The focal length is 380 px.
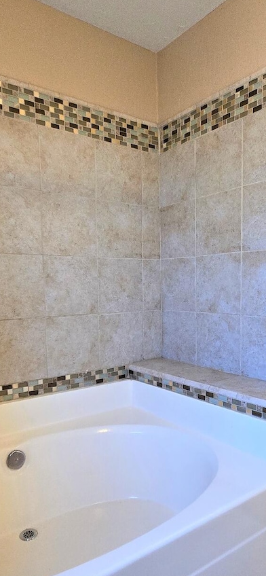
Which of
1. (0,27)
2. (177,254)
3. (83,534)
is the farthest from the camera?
(177,254)

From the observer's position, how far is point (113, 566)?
0.85 metres

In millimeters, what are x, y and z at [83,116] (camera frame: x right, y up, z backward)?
(-256, 869, -2059)

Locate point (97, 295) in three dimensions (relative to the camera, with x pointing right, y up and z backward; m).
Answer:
(-0.19, -0.05, -2.07)

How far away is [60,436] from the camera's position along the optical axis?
1.69 metres

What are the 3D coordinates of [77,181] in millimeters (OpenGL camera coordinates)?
(-282, 532, -2014)

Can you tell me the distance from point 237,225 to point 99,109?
3.18 ft

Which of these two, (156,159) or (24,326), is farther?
(156,159)

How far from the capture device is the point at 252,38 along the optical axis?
1.85 metres

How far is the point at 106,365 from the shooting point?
83.0 inches

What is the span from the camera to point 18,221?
1.82m

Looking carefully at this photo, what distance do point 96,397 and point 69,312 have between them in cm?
48

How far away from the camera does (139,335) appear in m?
2.25

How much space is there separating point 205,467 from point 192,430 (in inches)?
9.0

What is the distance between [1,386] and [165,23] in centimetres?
203

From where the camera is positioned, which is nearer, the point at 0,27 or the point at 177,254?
the point at 0,27

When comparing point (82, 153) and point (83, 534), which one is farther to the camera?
point (82, 153)

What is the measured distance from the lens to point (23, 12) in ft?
6.18

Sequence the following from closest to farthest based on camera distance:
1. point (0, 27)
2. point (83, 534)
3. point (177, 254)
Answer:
1. point (83, 534)
2. point (0, 27)
3. point (177, 254)

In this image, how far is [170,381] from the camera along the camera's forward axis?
6.22 feet

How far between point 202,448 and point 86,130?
1.65 metres

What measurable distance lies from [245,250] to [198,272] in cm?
33

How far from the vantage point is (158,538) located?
94cm
